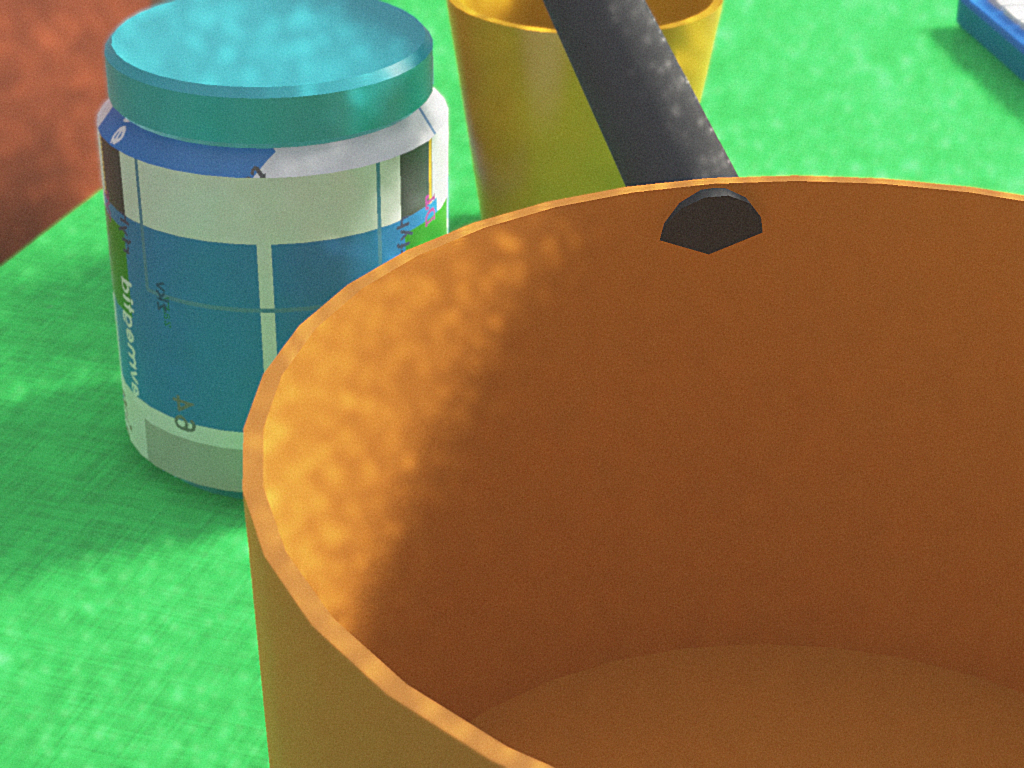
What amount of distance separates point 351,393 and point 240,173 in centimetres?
11.8

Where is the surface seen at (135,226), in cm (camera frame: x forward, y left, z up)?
(44.8, 9.0, 3.8)

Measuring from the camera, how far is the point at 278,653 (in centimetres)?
25.7

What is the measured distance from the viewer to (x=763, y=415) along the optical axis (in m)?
0.393

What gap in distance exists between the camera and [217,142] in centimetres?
42.9

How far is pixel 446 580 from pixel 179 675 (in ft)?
0.254

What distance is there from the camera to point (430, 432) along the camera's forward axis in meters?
0.355

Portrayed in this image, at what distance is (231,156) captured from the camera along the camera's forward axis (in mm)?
430

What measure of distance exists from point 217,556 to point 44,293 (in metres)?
0.163

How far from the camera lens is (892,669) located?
412 mm

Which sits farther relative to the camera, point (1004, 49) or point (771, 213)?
point (1004, 49)

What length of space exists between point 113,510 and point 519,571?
133 millimetres

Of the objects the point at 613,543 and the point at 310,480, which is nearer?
the point at 310,480

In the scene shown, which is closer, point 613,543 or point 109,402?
point 613,543

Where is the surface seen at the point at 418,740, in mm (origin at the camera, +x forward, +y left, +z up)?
(224, 11, -43)

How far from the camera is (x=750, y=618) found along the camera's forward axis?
417mm

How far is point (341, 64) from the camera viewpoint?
438 mm
